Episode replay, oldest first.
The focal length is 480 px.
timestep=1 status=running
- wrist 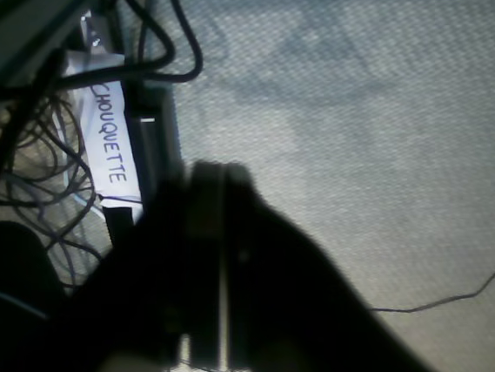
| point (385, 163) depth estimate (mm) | 684 |
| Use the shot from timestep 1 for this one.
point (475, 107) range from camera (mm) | 650 |
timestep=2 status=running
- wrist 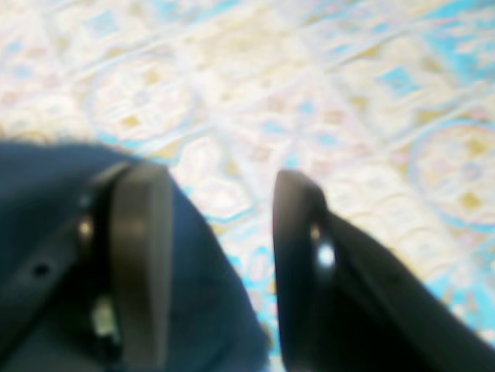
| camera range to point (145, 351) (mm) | 94 |
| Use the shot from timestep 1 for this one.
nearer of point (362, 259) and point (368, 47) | point (368, 47) |
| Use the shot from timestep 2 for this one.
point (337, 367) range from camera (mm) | 88 |
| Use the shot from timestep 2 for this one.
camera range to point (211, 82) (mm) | 378 |
